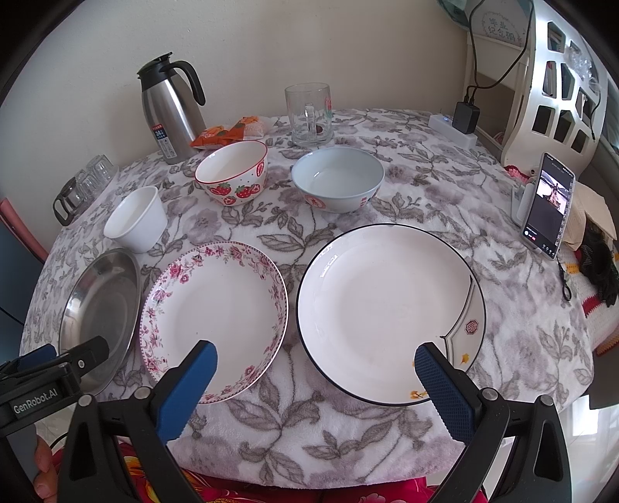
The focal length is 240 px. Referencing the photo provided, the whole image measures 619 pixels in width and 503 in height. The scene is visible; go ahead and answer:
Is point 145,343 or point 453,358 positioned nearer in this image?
point 453,358

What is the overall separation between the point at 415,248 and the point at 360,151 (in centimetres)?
15.4

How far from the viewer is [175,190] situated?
15.14 inches

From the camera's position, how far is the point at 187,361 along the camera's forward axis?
8.2 centimetres

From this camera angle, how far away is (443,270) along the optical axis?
230mm

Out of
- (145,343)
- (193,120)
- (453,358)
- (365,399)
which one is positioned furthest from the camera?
(193,120)

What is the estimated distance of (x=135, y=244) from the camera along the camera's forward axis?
0.939 ft

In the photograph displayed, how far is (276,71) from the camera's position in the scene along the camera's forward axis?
0.42 metres

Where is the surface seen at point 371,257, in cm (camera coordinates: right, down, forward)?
(6.3, -1.7, 25.3)

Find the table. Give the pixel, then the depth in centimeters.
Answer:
(310, 433), 17.3 centimeters

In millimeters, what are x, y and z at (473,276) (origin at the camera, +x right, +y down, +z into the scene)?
(163, 3, 204)

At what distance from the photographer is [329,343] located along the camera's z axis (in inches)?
8.32

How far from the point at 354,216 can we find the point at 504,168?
0.38 meters

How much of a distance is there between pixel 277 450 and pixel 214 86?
0.73m

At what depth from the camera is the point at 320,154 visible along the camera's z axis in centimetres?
30.0

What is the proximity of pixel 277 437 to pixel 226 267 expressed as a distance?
19.4 cm

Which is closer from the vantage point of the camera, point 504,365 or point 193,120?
point 504,365

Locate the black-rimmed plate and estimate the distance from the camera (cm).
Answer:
(387,310), 22.7 cm

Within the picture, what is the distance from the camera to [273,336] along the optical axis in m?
0.21
